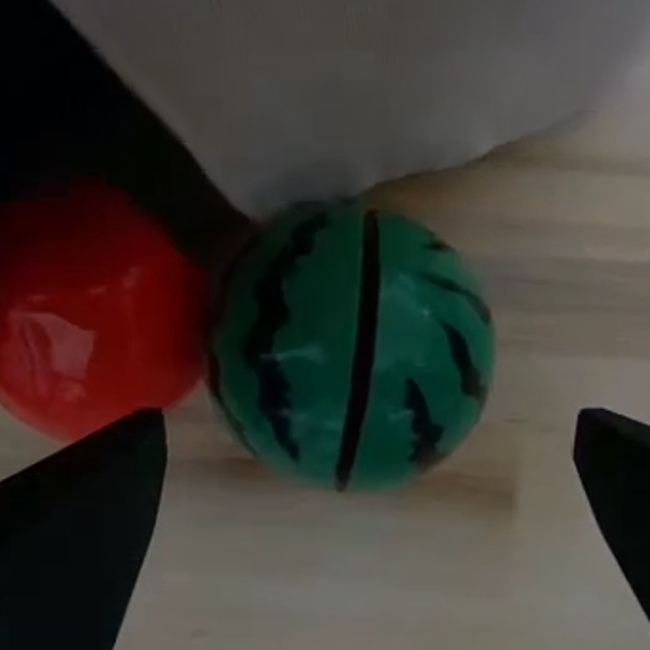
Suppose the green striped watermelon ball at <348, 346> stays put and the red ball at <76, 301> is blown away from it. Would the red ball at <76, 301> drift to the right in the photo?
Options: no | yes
no
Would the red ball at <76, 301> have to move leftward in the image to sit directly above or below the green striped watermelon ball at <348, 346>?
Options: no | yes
no
